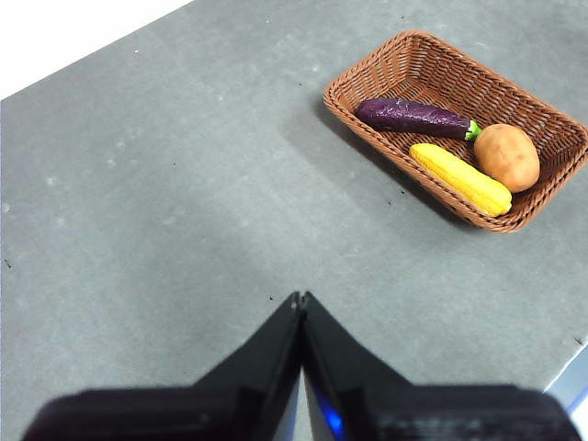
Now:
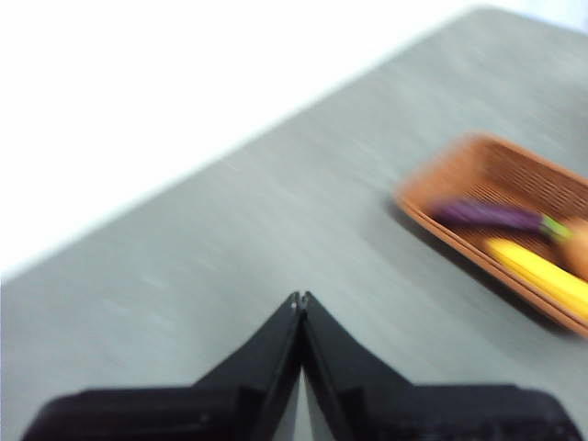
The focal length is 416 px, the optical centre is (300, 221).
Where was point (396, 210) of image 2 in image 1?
[323, 109]
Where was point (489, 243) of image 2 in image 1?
[414, 146]
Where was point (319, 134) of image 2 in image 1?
[242, 19]
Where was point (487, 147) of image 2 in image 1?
[421, 44]
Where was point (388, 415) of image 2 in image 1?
on the gripper
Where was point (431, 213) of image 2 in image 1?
[361, 116]
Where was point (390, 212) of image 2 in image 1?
[315, 110]
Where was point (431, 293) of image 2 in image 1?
[353, 196]
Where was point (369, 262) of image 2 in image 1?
[293, 164]
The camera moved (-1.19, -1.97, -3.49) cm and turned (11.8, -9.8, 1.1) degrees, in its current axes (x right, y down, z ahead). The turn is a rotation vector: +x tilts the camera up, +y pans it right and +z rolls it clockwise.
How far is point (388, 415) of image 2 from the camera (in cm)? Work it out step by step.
Match in image 1: it moves with the camera, so can't triangulate
Estimated depth ≈ 5.2 cm
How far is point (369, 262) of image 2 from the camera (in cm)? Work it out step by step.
Match in image 1: (293, 164)
Lens distortion: small
Without the rotation = (293, 164) rotated by (-11.8, 9.8, -1.1) degrees = (364, 250)
Parallax in y = 250 - 262 = -12 px
Pixels from centre = 250 - 221 = 29 px
Depth = (focal length * move down - pixels from centre * move ahead) / parallax = (416 * (-1.97) - 29 * (-3.49)) / (-12) = (-819.52 - (-101.21)) / (-12) = -718.31 / (-12) = 59.9 cm
